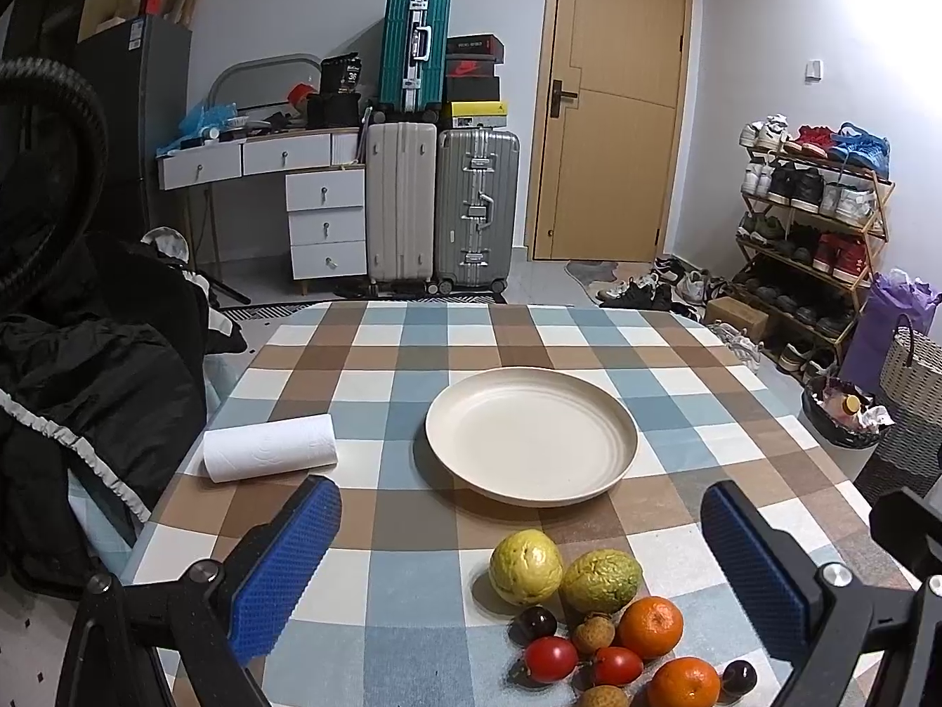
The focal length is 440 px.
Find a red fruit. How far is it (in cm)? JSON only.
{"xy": [548, 658], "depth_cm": 25.0}
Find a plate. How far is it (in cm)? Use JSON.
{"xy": [529, 436], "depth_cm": 51.6}
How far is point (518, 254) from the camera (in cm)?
314.7
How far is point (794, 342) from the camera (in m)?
1.89
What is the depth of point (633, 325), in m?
0.83
